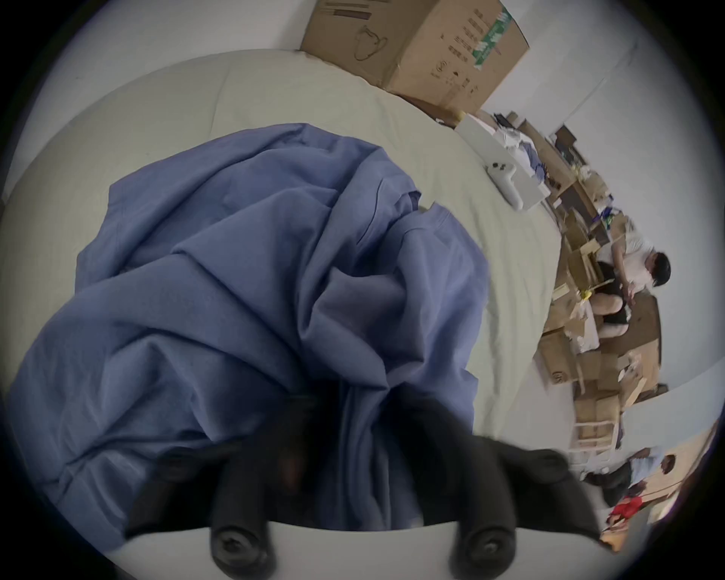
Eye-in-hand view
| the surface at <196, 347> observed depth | 81 millimetres |
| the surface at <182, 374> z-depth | 73 millimetres |
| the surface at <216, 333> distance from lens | 84 millimetres |
